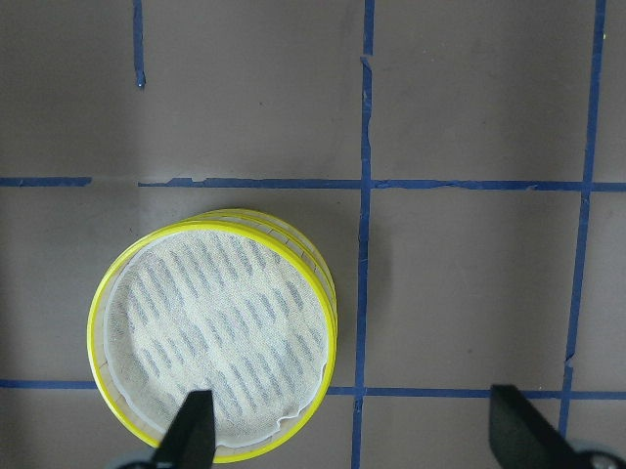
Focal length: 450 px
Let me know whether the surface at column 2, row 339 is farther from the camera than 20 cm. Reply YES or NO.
YES
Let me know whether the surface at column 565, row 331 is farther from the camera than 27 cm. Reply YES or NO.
YES
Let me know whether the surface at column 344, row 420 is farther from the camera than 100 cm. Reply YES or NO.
NO
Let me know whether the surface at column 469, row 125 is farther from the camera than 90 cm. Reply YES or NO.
NO
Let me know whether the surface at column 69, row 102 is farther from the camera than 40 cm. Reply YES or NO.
YES
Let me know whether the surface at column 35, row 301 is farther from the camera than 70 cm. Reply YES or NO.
NO
